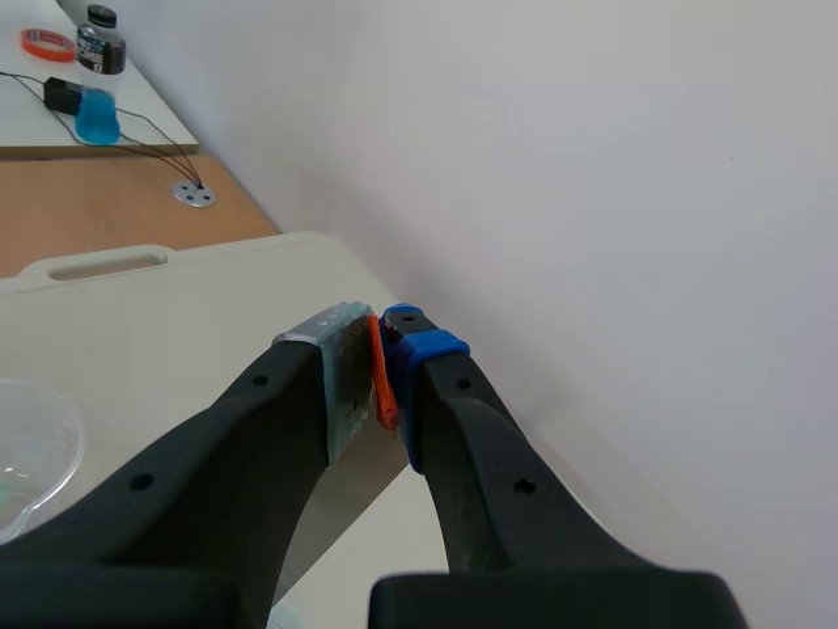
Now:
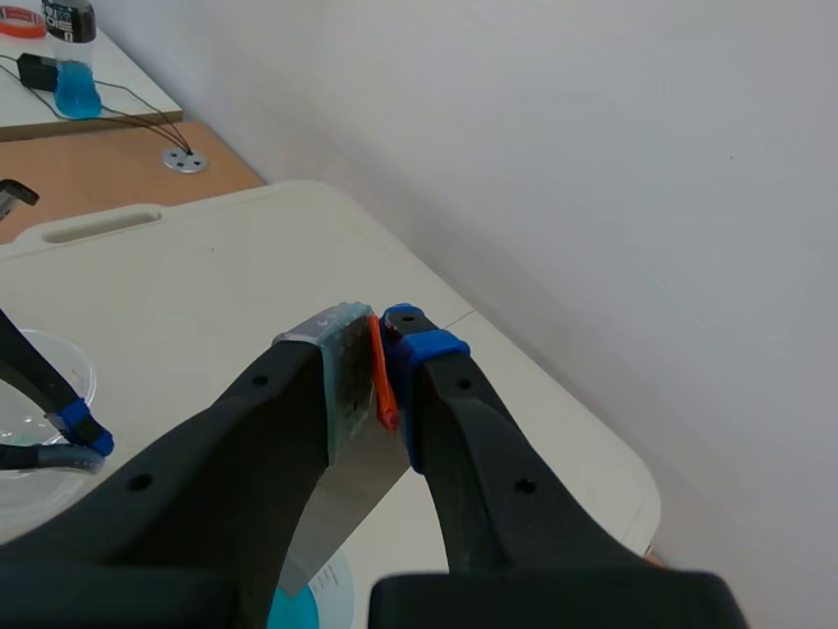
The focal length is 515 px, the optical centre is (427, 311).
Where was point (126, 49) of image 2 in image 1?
[151, 79]
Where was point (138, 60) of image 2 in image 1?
[161, 92]
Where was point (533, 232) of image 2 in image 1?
[533, 303]
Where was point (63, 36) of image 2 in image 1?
[92, 67]
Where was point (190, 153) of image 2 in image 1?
[201, 187]
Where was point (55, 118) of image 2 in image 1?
[73, 142]
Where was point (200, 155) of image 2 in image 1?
[211, 189]
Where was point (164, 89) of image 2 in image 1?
[183, 122]
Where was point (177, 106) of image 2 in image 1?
[193, 140]
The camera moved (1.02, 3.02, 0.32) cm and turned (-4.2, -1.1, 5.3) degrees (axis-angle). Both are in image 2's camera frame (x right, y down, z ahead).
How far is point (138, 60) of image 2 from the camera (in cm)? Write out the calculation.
Same point in image 1: (161, 92)
Lens distortion: small
Without the rotation = (161, 92) rotated by (4.2, 1.1, -5.3) degrees = (144, 75)
Parallax in y = 75 - 60 = 15 px
Pixels from centre = 75 - 311 = -236 px
Depth = (focal length * move down - pixels from centre * move ahead) / parallax = (515 * 3.02 - (-236) * 0.32) / 15 = (1555.3 - (-75.52)) / 15 = 1630.82 / 15 = 108.7 cm
